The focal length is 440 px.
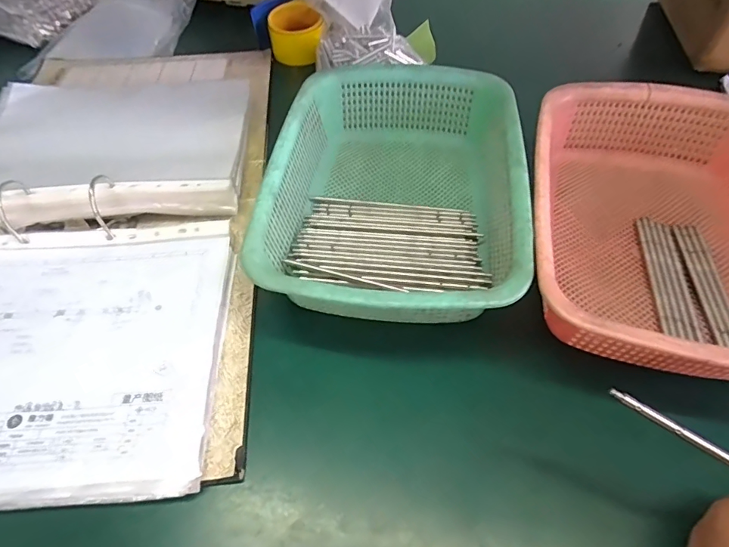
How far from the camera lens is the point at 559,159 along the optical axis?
455 mm

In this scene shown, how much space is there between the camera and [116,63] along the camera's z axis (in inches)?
25.35

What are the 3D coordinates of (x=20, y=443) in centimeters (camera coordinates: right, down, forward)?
(-23.8, 11.8, 30.5)

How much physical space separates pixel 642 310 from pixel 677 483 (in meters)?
0.137

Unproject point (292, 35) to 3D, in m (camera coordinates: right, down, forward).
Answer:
(-0.103, -0.339, 0.628)

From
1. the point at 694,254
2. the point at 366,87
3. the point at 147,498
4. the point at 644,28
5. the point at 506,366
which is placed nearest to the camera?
the point at 147,498

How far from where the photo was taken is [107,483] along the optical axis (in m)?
0.290

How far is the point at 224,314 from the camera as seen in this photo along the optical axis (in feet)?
1.255

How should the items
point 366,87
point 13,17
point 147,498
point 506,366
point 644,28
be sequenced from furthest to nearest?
point 644,28
point 13,17
point 366,87
point 506,366
point 147,498

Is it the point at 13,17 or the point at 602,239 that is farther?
the point at 13,17

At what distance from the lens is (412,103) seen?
1.605 feet

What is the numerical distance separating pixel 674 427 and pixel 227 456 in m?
0.274

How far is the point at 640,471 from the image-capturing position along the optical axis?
0.296 metres

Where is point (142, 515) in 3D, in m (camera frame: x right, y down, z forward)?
(-0.143, 0.156, 0.284)

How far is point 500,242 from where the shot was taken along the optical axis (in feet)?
1.265

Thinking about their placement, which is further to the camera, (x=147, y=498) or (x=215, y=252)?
(x=215, y=252)

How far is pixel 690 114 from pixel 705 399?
0.277m

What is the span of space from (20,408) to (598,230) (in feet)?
1.670

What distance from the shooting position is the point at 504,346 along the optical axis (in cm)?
34.9

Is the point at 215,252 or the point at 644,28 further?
the point at 644,28

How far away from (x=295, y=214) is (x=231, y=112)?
0.203m

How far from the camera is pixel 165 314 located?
37.1 cm

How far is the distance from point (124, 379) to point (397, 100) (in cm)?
38.1
